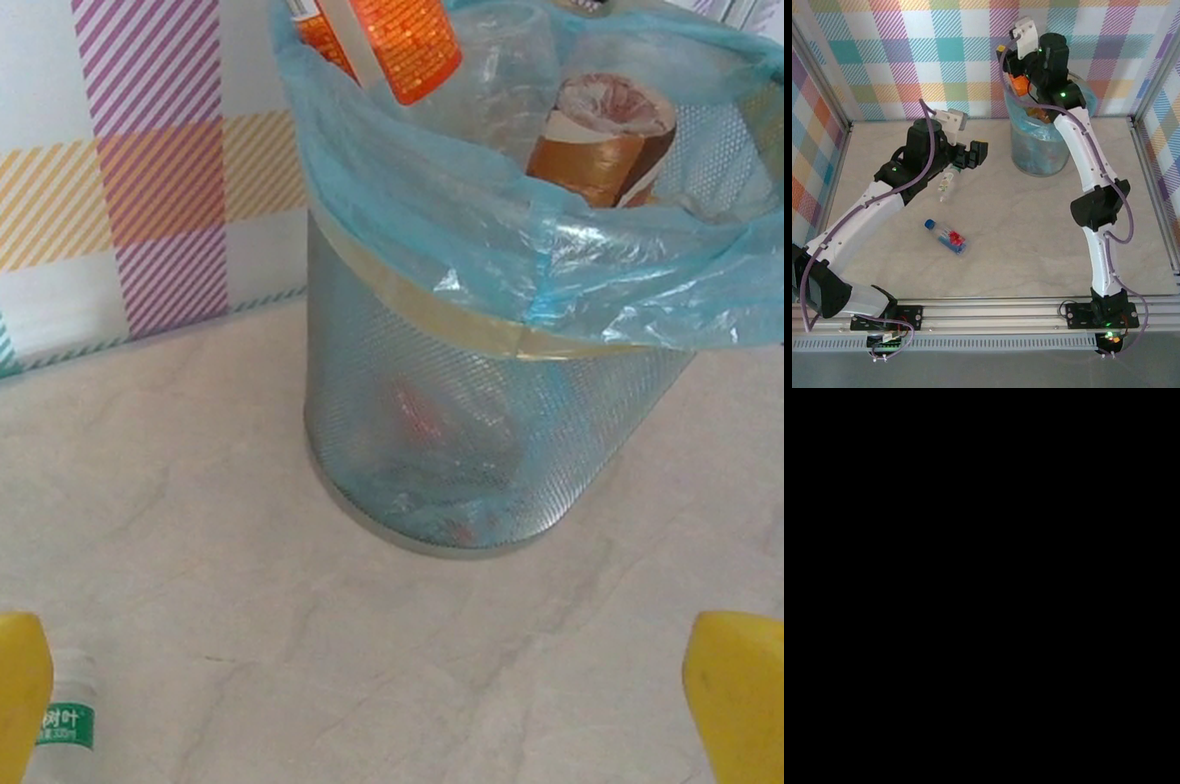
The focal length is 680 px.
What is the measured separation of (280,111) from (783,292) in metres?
0.365

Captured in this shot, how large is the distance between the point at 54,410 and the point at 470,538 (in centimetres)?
31.0

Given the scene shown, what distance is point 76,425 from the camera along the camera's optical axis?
47.7 cm

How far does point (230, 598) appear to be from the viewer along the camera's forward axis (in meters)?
0.414

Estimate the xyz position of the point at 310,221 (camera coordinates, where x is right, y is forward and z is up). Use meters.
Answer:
(-0.045, 0.365, 0.092)

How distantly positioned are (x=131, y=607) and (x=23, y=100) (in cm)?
30.8

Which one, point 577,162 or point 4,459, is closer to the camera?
point 577,162

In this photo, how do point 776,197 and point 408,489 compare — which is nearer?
point 776,197

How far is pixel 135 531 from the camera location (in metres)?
0.432

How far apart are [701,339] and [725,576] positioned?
294mm

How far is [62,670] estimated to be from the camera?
0.335 m

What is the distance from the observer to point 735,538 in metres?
0.508

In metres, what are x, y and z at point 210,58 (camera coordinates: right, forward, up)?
(-0.118, 0.432, 0.217)

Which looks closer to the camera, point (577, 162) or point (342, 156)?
point (342, 156)

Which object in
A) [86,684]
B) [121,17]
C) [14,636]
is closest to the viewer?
[14,636]

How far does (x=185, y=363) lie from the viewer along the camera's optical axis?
0.532 meters

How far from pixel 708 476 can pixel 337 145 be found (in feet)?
1.395

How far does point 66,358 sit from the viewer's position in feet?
1.749

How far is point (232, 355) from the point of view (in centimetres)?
54.6

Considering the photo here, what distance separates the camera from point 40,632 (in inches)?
3.46

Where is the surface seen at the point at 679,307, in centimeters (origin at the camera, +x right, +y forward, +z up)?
(10.5, 25.1, 3.1)

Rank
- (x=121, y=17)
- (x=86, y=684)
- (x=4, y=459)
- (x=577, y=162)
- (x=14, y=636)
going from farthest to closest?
1. (x=4, y=459)
2. (x=121, y=17)
3. (x=86, y=684)
4. (x=577, y=162)
5. (x=14, y=636)

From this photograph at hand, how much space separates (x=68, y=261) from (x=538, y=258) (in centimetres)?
37.4
